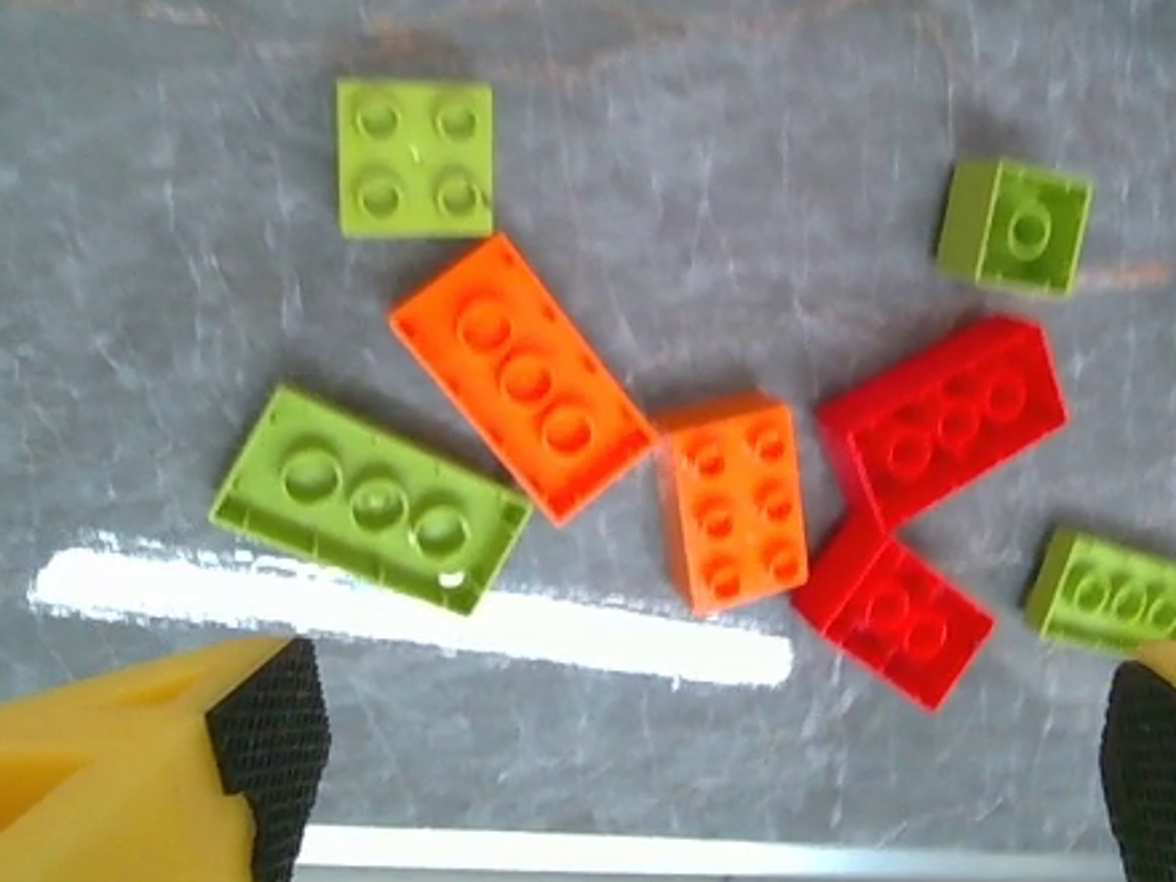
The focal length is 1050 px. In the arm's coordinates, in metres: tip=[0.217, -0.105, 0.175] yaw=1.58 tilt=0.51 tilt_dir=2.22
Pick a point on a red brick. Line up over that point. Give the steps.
Red brick: pixel (942, 415)
Going straight down, the gripper lands at: (436, 359)
Error right in the image: about 0.127 m
Error up in the image: about -0.026 m
Image right, in the arm's axes = (cos(yaw), sin(yaw)) = (cos(1.58), sin(1.58)) = (-0.009, 1.000)
Image up, in the arm's axes = (-sin(yaw), cos(yaw)) = (-1.000, -0.009)
Move = error right * image right + error up * image up = 0.127 * (-0.009, 1.000) + (-0.026) * (-1.000, -0.009) = (0.025, 0.127) m
Goal = tip + move = (0.217, -0.105) + (0.025, 0.127) = (0.242, 0.022) m
Distance to move = sqrt(0.025^2 + 0.127^2) = 0.129 m
Lined up already (within 0.02 m)? 0.129 >= 0.02, so no
